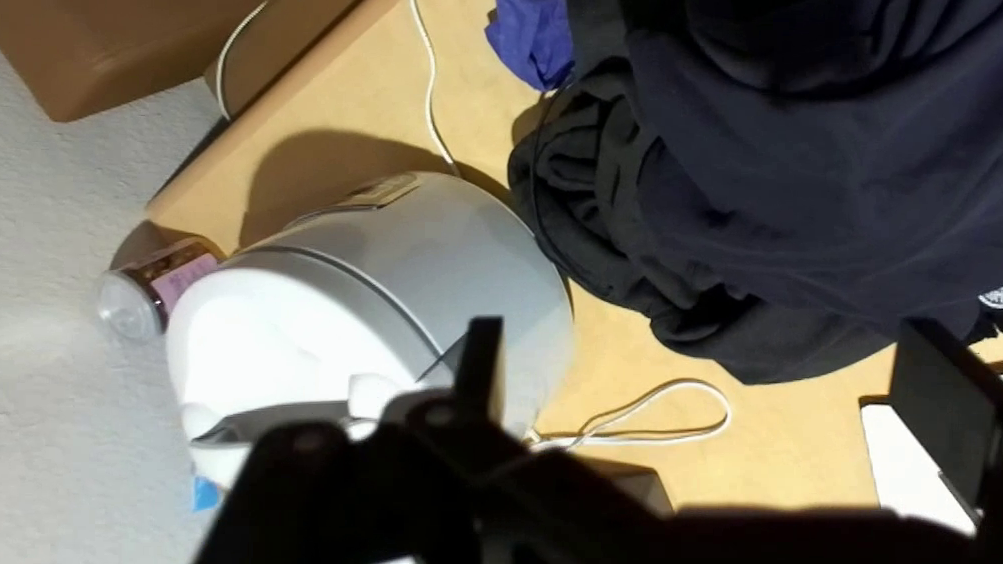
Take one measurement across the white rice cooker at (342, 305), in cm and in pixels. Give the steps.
Real size ≈ 30.2 cm
Endpoints: (175, 308), (568, 302)
Apparent size = √((568 - 175)² + (308 - 302)²) = 393 px
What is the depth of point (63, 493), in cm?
71.8
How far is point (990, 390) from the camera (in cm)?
12.7
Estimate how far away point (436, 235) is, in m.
0.554
